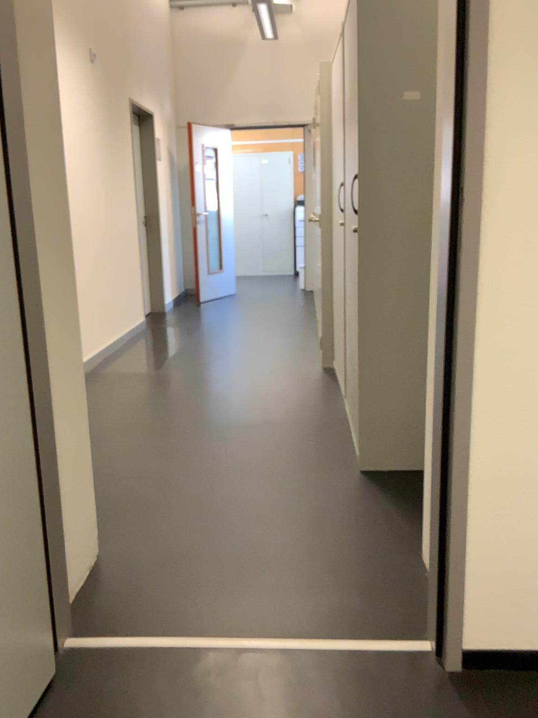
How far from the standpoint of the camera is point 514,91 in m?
1.44

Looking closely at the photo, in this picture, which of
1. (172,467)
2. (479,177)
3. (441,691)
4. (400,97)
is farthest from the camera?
(172,467)

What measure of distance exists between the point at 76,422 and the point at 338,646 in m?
0.94

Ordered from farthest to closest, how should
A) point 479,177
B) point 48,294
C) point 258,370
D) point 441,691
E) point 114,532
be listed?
point 258,370 > point 114,532 > point 48,294 > point 441,691 > point 479,177

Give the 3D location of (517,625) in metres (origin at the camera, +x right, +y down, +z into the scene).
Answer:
(0.56, 0.60, 1.67)

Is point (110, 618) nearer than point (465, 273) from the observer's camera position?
No

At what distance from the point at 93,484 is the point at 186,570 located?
87cm

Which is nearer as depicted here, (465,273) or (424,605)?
(465,273)

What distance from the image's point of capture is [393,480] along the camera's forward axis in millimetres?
2890

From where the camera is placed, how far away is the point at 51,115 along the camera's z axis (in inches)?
75.6

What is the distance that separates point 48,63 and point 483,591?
1.66 meters

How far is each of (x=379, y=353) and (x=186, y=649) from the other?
4.84 feet

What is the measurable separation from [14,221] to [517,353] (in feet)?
3.59

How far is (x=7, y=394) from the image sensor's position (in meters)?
1.45

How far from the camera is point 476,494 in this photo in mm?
1601

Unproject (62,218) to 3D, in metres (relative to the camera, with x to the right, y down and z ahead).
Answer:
(-0.55, -0.38, 1.98)

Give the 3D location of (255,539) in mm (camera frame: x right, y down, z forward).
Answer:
(-44, 583, 2374)

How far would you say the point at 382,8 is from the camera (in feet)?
8.70

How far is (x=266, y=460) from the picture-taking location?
3.15 metres

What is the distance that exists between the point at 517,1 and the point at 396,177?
1328 mm

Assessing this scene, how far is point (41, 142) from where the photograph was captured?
1.84 meters

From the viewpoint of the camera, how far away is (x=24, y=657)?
4.95 ft
